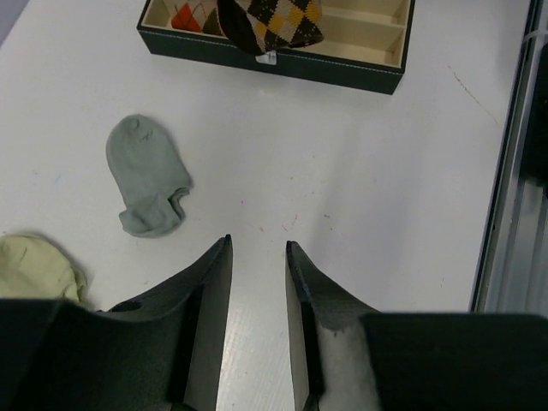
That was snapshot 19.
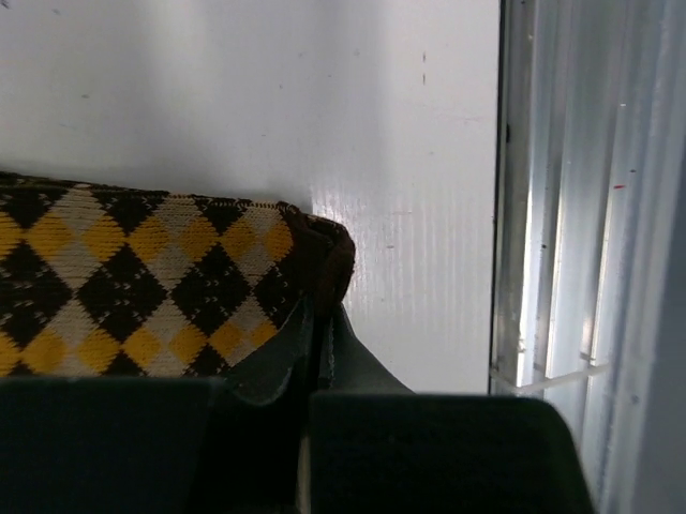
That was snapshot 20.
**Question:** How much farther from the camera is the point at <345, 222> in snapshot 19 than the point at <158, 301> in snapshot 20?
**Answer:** 0.250 meters

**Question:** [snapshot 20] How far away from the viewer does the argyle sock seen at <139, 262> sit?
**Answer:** 0.143 meters

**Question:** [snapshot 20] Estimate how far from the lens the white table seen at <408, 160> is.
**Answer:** 0.169 meters

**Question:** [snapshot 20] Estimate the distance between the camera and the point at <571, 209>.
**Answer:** 0.196 meters

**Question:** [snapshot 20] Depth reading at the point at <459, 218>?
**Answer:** 0.182 meters

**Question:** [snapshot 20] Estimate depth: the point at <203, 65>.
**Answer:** 0.141 meters

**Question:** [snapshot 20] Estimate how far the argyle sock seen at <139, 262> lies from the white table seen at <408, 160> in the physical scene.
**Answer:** 0.108 meters

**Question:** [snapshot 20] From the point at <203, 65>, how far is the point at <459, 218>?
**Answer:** 0.117 meters

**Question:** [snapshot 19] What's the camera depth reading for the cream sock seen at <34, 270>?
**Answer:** 0.389 meters

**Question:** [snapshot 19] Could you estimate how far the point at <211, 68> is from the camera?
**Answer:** 0.455 meters

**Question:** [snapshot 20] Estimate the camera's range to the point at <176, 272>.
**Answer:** 0.147 meters

